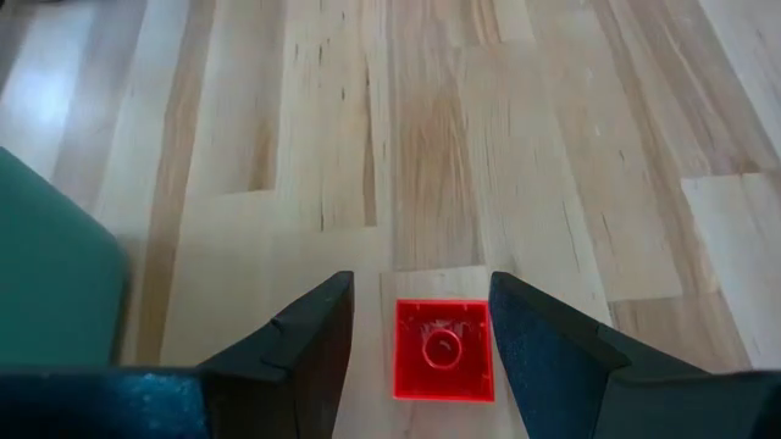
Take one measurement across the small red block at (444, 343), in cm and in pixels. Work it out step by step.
True span ≈ 3.1 cm
Edges: (444, 300), (444, 399)
Apparent span = 399 - 300 = 99 px
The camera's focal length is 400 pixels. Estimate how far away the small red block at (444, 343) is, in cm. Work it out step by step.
Distance = focal length * true span / apparent span = 400 * 3.1 / 99 = 12.5 cm
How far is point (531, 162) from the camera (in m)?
0.176
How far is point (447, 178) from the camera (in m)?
0.176
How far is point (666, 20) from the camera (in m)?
0.201
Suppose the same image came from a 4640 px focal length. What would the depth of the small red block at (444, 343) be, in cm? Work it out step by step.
Distance = focal length * true span / apparent span = 4640 * 3.1 / 99 = 145.3 cm
